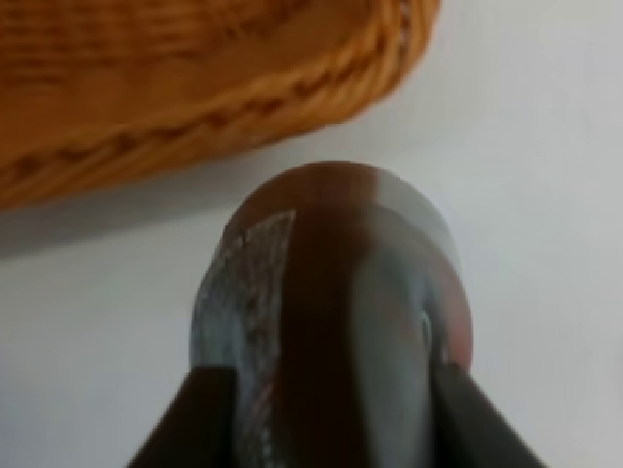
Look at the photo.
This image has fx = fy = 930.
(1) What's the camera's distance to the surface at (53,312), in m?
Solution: 0.326 m
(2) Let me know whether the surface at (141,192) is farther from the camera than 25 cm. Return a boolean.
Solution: true
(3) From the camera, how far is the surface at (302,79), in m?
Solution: 0.214 m
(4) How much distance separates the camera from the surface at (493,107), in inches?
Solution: 11.5 in
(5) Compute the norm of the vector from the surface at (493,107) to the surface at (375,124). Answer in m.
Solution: 0.037 m
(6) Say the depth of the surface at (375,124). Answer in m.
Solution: 0.300 m
